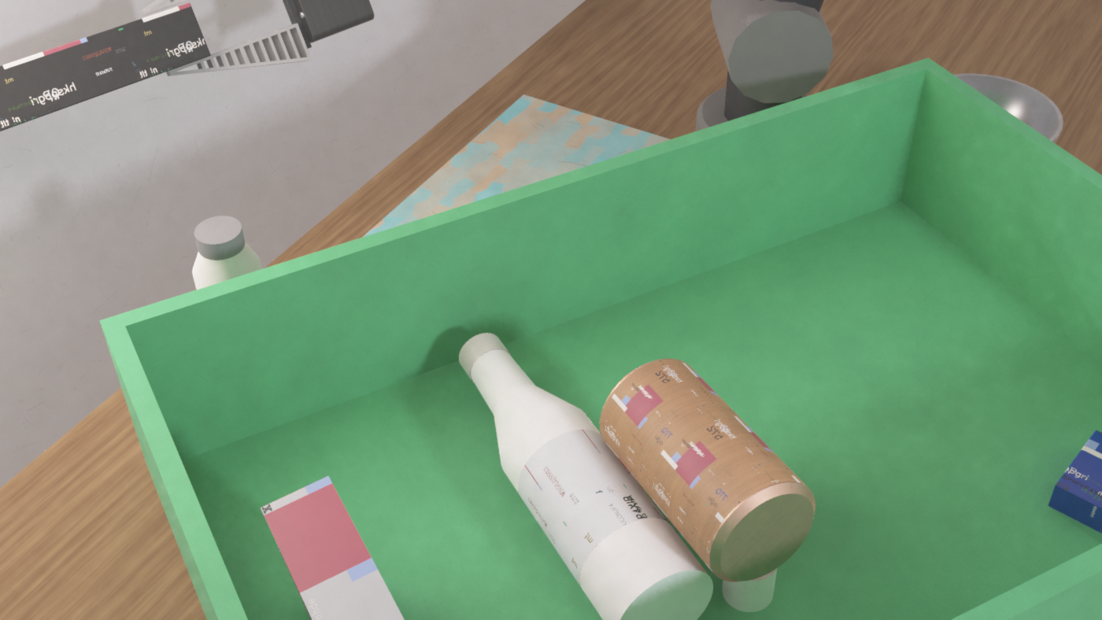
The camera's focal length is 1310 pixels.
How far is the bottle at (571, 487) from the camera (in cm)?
73.9
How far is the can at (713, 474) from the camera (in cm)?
71.1
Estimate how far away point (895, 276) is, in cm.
94.7
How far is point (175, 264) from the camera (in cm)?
121.0
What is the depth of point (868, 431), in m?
0.83
